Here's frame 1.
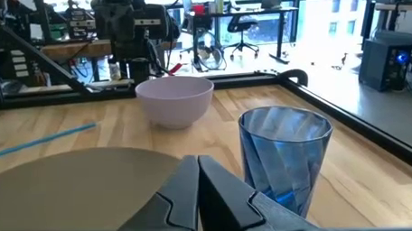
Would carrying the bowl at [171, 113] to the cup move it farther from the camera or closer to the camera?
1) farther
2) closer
2) closer

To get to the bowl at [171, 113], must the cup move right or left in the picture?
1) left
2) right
1) left

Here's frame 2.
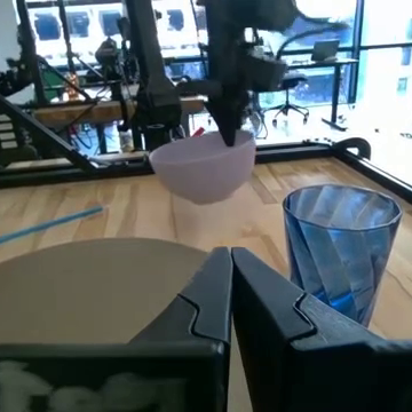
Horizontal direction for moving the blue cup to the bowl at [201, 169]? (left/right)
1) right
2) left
2) left

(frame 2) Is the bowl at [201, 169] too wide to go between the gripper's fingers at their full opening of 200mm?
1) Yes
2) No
2) No

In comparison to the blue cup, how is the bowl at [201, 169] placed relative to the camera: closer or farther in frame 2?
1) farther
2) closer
1) farther

